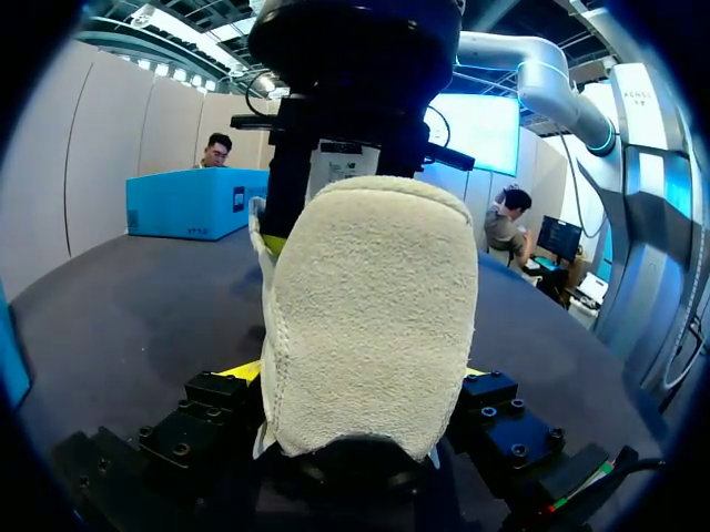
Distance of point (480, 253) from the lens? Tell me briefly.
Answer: 55.7 cm, roughly.
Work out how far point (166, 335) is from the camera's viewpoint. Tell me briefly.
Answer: Somewhere near 14.6 cm.
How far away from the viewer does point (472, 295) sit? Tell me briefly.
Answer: Roughly 6.2 cm.
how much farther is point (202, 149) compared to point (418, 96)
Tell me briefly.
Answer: Close to 175.3 cm.
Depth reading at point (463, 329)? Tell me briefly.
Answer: Looks like 6.0 cm.
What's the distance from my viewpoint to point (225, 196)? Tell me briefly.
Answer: About 40.1 cm from the camera.
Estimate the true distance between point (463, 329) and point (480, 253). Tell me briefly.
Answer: Just about 58.9 cm.
